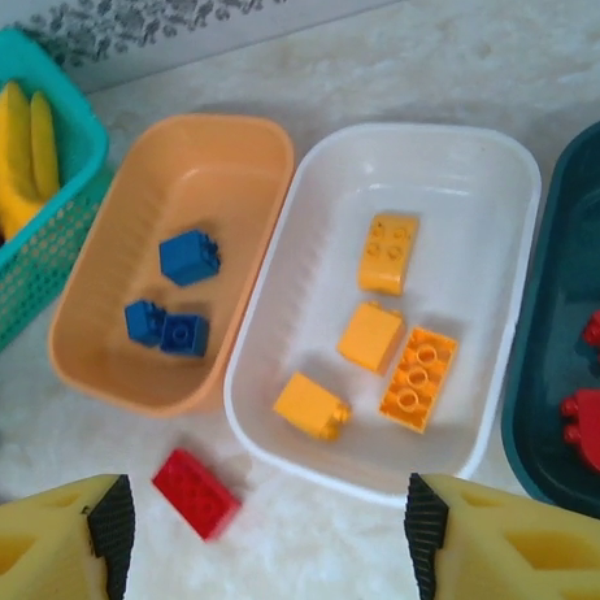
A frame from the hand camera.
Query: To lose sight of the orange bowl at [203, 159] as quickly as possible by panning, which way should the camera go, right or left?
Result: right
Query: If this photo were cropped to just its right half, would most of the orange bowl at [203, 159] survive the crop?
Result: no
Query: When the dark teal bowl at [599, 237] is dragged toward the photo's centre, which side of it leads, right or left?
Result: left
